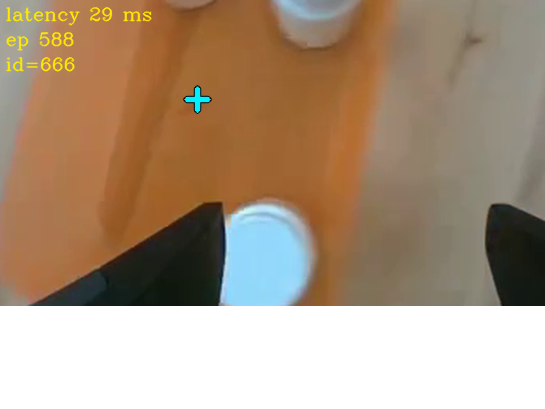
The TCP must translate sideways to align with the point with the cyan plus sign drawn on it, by 3 inches left.
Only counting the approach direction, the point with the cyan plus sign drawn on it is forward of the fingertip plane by 6 inches.
